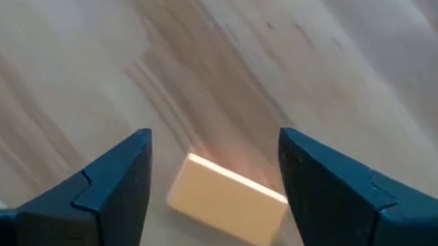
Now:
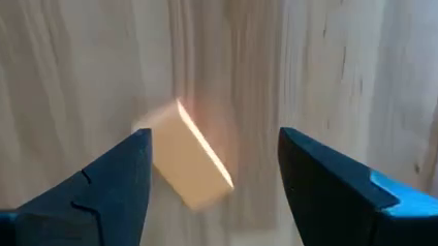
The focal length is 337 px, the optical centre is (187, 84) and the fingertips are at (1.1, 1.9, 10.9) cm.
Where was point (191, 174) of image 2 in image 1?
[241, 212]
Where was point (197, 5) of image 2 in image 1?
[156, 67]
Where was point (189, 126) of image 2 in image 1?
[214, 168]
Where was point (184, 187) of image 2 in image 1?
[236, 226]
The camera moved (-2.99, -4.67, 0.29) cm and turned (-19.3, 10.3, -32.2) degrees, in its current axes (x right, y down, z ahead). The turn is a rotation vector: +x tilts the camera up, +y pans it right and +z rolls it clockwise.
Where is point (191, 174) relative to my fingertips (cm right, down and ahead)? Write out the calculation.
Match in image 1: (241, 212)
Lens distortion: small
Without the rotation = (241, 212) rotated by (19.3, -10.3, 32.2) degrees = (140, 90)
Parallax in y = 90 - 174 = -84 px
Pixels from centre = 90 - 84 = 6 px
Depth = (focal length · move down - pixels from centre · move ahead) / parallax = (337 · (-4.67) - 6 · 0.29) / (-84) = (-1573.79 - 1.74) / (-84) = -1575.53 / (-84) = 18.8 cm
Right of the camera = (x - centre x) · depth / focal length = (191 - 187) · 18.8 / 337 = 0.2 cm
Down from the camera = (y - centre y) · depth / focal length = (174 - 84) · 18.8 / 337 = 5.0 cm
Offset = (right, down, depth) - fingertips = (0.2, 5.0, 18.8) - (1.1, 1.9, 10.9) = (-0.9, 3.1, 7.9) cm
Between the fingers? no
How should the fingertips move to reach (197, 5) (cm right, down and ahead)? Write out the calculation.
Match in image 1: (156, 67)
Lens distortion: small
Without the rotation = (156, 67) rotated by (19.3, -10.3, 32.2) degrees = (140, -84)
Parallax in y = -84 - 5 = -89 px
Pixels from centre = -84 - 84 = -168 px
Depth = (focal length · move down - pixels from centre · move ahead) / parallax = (337 · (-4.67) - (-168) · 0.29) / (-89) = (-1573.79 - (-48.72)) / (-89) = -1525.07 / (-89) = 17.1 cm
Right of the camera = (x - centre x) · depth / focal length = (197 - 187) · 17.1 / 337 = 0.5 cm
Down from the camera = (y - centre y) · depth / focal length = (5 - 84) · 17.1 / 337 = -4.0 cm
Offset = (right, down, depth) - fingertips = (0.5, -4.0, 17.1) - (1.1, 1.9, 10.9) = (-0.6, -5.9, 6.2) cm
Between the fingers? no
